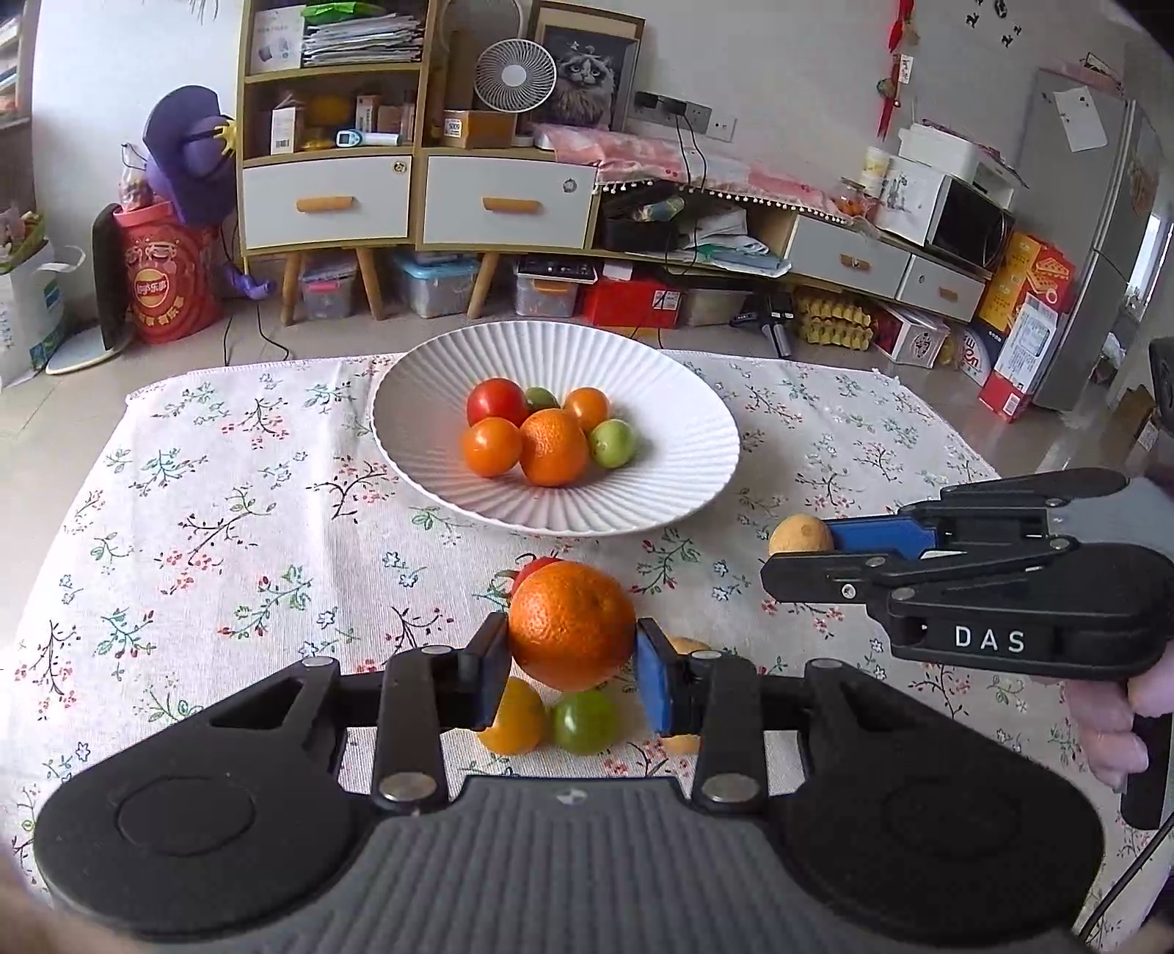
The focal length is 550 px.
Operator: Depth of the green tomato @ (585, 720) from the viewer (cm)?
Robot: 18.9
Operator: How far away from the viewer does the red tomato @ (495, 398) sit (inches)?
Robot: 11.4
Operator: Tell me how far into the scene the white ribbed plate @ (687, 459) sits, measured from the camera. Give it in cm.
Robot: 29.9
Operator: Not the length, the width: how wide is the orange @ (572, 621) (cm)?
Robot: 3.4
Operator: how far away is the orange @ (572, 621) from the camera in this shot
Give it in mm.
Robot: 138
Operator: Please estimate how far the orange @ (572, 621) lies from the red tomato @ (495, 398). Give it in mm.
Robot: 180
